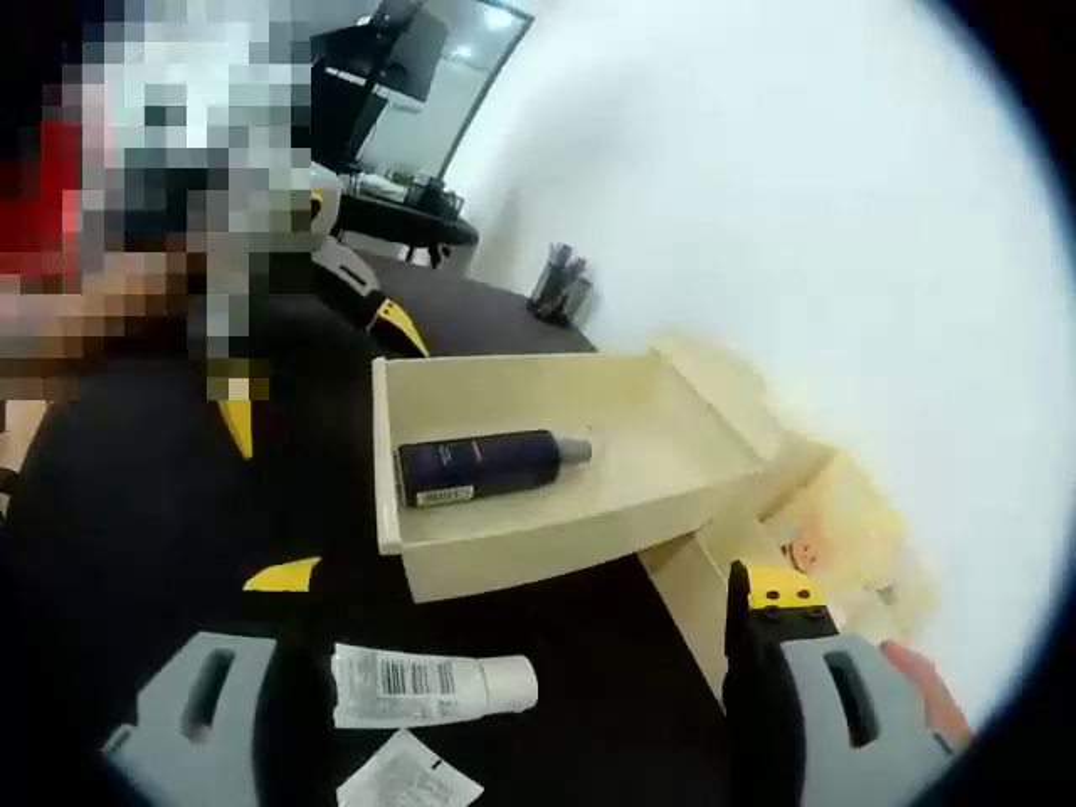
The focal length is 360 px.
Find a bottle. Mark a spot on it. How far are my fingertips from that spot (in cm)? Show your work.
Where the fingertips would meet: pixel (564, 548), depth ≈ 12.8 cm
Bottle: pixel (488, 463), depth ≈ 18.5 cm
Forward = object depth - fingertip depth = 18.5 - 12.8 = 5.7 cm
Right of the fingertips ≈ -3.6 cm
Down from the fingertips ≈ -2.4 cm
Total distance = sqrt(forward^2 + right^2 + down^2) = sqrt(5.7^2 + (-3.6)^2 + (-2.4)^2) = 7.2 cm
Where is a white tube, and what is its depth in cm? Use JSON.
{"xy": [434, 683], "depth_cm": 10.5}
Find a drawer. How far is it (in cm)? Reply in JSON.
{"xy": [505, 555], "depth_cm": 13.4}
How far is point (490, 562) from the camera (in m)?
0.134
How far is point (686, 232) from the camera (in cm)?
47.9
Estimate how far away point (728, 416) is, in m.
0.203
